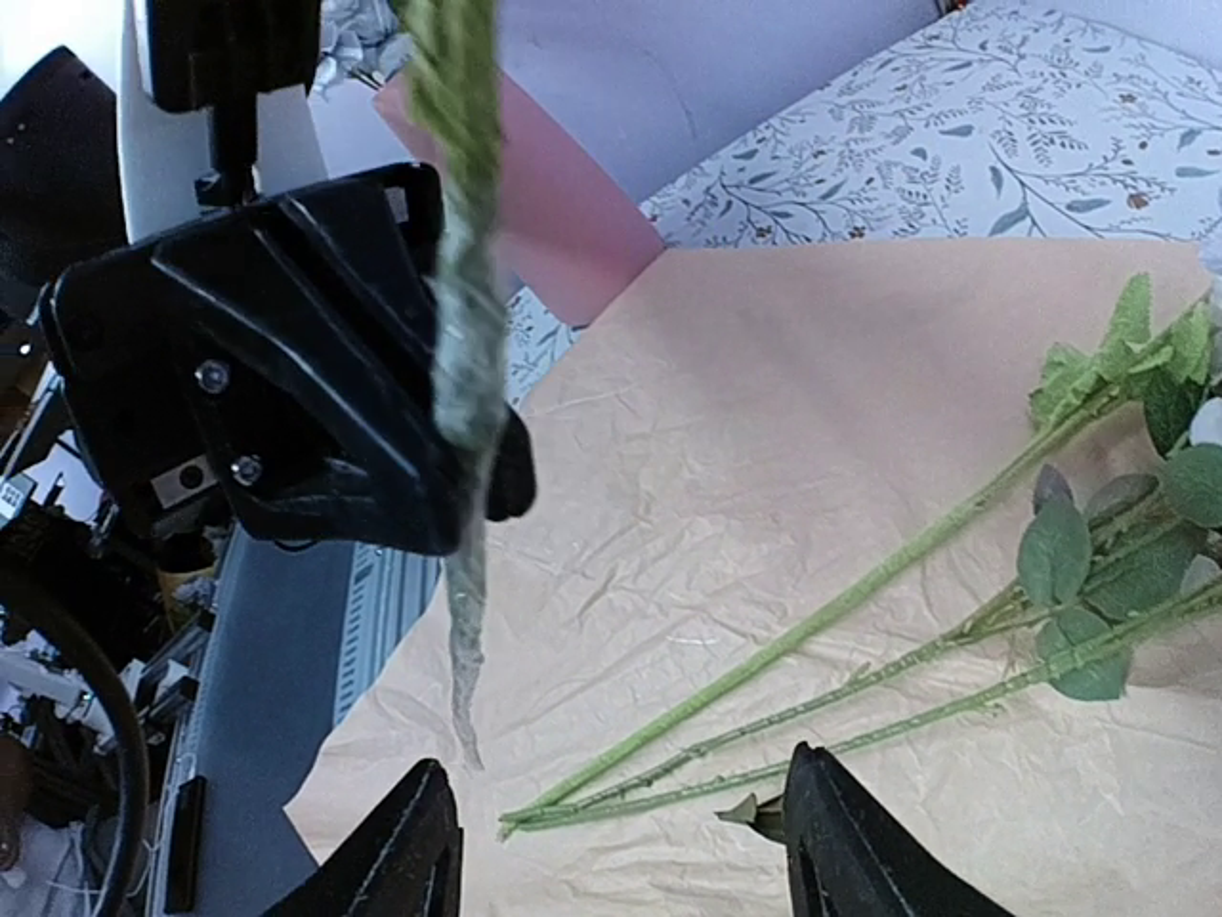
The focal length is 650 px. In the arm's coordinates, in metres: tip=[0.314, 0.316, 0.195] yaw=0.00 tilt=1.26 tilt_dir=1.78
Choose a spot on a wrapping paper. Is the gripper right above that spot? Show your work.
Wrapping paper: pixel (770, 411)
Spot straight below the gripper: (893, 855)
Gap right in the image ~ -0.009 m
Gap up in the image ~ 0.245 m
Image right, in the arm's axes = (cos(yaw), sin(yaw)) = (cos(0.00), sin(0.00)) = (1.000, 0.000)
Image up, in the arm's axes = (-sin(yaw), cos(yaw)) = (0.000, 1.000)
Move = gap right * image right + gap up * image up = -0.009 * (1.000, 0.000) + 0.245 * (0.000, 1.000) = (-0.009, 0.245) m
Goal = tip + move = (0.314, 0.316) + (-0.009, 0.245) = (0.305, 0.561) m
Distance to move = sqrt((-0.009)**2 + 0.245**2) = 0.245 m
Lined up (within 0.02 m)? 0.245 >= 0.02, so no
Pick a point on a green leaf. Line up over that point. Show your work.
Green leaf: pixel (1054, 549)
Spot straight below the gripper: (893, 855)
Gap right in the image ~ 0.095 m
Gap up in the image ~ 0.087 m
Image right, in the arm's axes = (cos(yaw), sin(yaw)) = (cos(0.00), sin(0.00)) = (1.000, 0.000)
Image up, in the arm's axes = (-sin(yaw), cos(yaw)) = (0.000, 1.000)
Move = gap right * image right + gap up * image up = 0.095 * (1.000, 0.000) + 0.087 * (0.000, 1.000) = (0.095, 0.087) m
Goal = tip + move = (0.314, 0.316) + (0.095, 0.087) = (0.409, 0.403) m
Distance to move = sqrt(0.095**2 + 0.087**2) = 0.129 m
Lined up before moving (within 0.02 m)? 0.129 >= 0.02, so no
